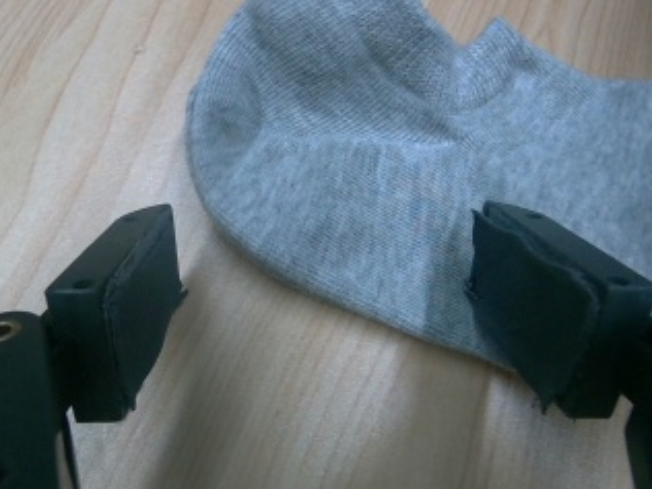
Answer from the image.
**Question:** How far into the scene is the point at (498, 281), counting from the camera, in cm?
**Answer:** 8.8 cm.

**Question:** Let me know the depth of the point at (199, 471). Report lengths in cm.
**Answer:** 8.7 cm.

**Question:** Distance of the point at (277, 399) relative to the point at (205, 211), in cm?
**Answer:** 4.6 cm.

